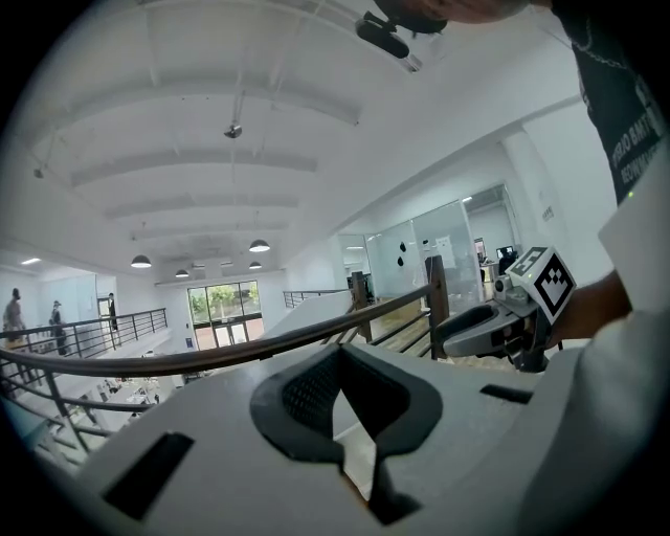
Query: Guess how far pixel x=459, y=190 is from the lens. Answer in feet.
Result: I'd estimate 8.1 feet.
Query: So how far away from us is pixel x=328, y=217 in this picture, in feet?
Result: Approximately 10.7 feet.
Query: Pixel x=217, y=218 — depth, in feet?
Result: I'd estimate 13.9 feet.
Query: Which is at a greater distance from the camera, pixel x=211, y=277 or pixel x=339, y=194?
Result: Pixel x=211, y=277 is farther.
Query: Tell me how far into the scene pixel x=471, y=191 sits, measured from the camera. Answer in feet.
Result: 8.2 feet or so.
